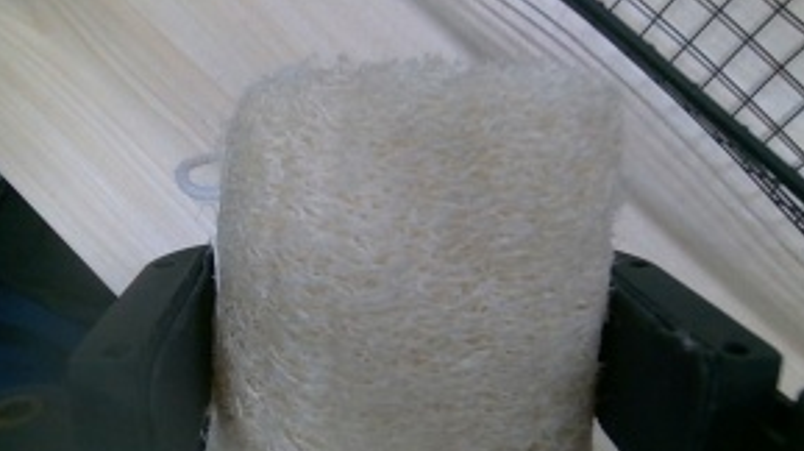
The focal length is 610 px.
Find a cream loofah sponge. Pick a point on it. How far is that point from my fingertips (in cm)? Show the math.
Where the fingertips would meet: at (386, 285), depth ≈ 11.2 cm
Cream loofah sponge: at (418, 187), depth ≈ 7.2 cm
Forward = object depth - fingertip depth = 7.2 - 11.2 = -4.0 cm
Right of the fingertips ≈ 0.1 cm
Down from the fingertips ≈ -1.4 cm
Total distance = sqrt(forward^2 + right^2 + down^2) = sqrt((-4.0)^2 + 0.1^2 + (-1.4)^2) = 4.2 cm
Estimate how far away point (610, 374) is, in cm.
8.5
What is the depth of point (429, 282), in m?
0.073
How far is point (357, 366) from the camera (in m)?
0.076
